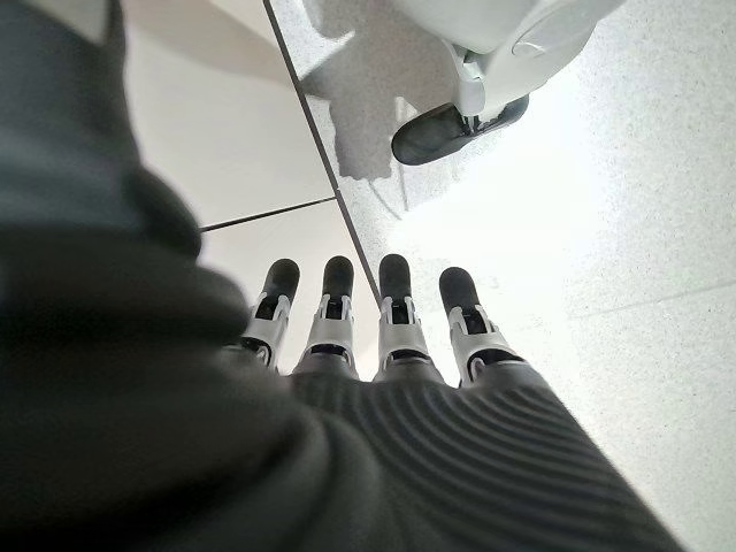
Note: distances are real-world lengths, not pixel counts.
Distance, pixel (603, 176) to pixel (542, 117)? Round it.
About 11 cm, straight-line.
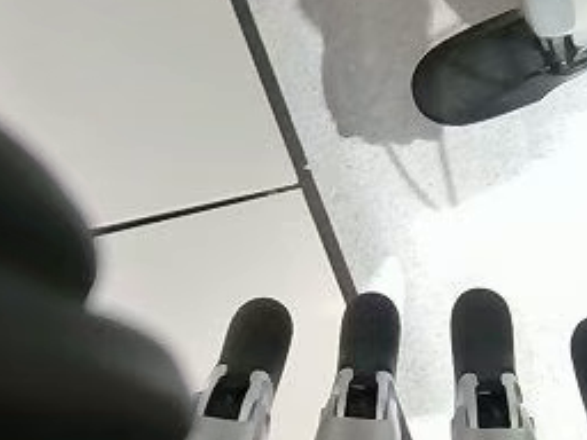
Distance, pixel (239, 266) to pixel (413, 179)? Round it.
About 20 cm, straight-line.
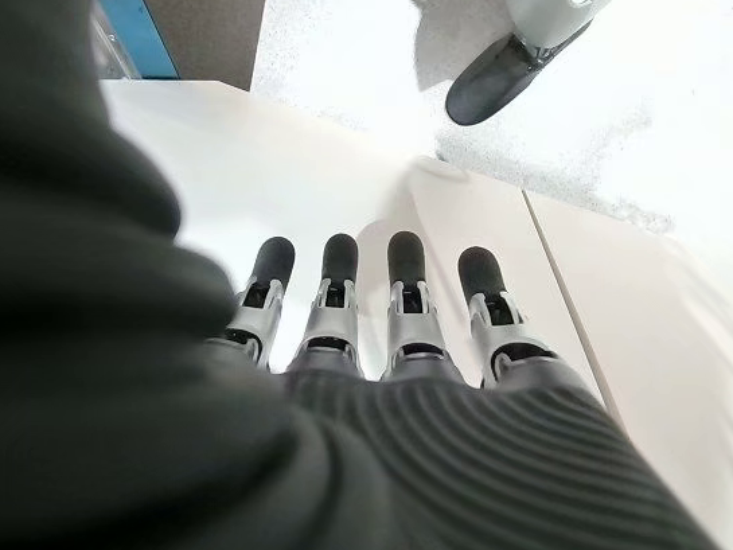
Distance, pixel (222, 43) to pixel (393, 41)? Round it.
About 25 cm, straight-line.
